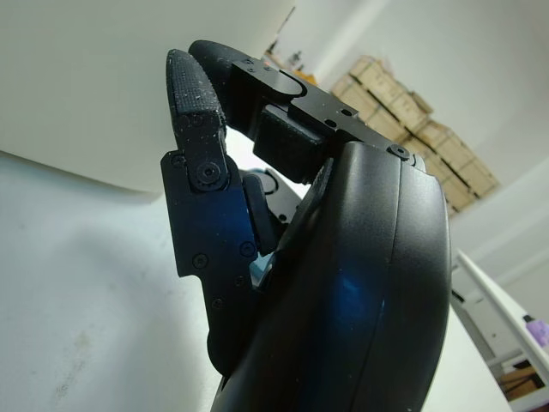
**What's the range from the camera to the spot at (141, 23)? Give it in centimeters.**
Around 12.9 cm.

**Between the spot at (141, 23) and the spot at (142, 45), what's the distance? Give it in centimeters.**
It's about 1.0 cm.

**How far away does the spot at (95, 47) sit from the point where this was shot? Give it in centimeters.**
It's 13.1 cm away.

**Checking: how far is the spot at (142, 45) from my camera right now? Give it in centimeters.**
Somewhere near 13.5 cm.

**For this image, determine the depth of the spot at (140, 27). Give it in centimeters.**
Roughly 12.9 cm.

